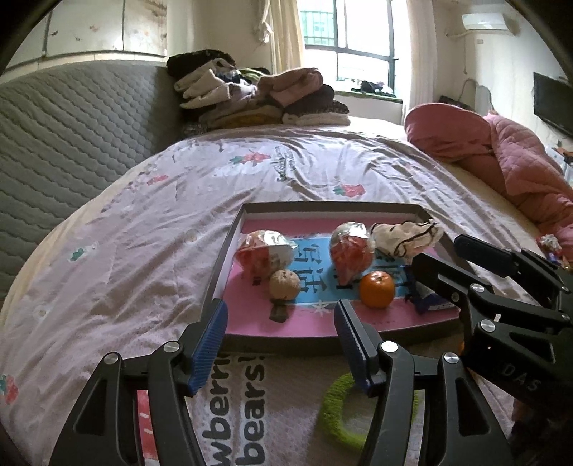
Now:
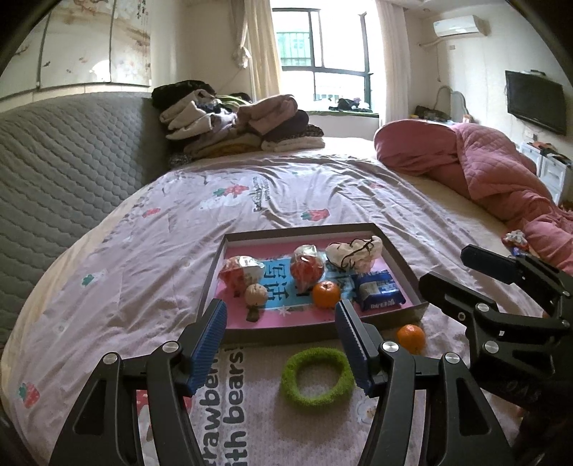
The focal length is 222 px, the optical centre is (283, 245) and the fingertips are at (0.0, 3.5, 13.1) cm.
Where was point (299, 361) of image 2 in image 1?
[348, 387]
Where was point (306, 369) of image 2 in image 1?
[354, 394]
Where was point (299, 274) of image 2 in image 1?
[345, 259]
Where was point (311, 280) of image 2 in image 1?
[360, 269]
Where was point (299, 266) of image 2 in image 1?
[346, 249]
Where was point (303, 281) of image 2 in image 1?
[348, 269]
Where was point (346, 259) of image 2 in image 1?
[401, 244]
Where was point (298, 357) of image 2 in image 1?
[347, 380]
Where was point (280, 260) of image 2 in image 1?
[312, 239]
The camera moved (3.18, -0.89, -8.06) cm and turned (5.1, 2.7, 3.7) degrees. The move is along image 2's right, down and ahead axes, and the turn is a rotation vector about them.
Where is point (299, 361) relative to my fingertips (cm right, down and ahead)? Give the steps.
Same point in image 1: (348, 387)
Lens distortion: too large to triangulate
Estimated depth ≈ 20.6 cm
Right of the camera ≈ 1.7 cm
Down from the camera ≈ 12.0 cm
From the fingertips = (right, down, depth) − fingertips = (1.7, 12.0, 20.6) − (0.0, 3.5, 13.1) = (1.7, 8.5, 7.5) cm
Between the fingers? no
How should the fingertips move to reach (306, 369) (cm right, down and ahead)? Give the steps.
Same point in image 1: (354, 394)
Lens distortion: too large to triangulate
Estimated depth ≈ 21.0 cm
Right of the camera ≈ 2.5 cm
Down from the camera ≈ 13.3 cm
From the fingertips = (right, down, depth) − fingertips = (2.5, 13.3, 21.0) − (0.0, 3.5, 13.1) = (2.5, 9.8, 7.9) cm
Between the fingers? no
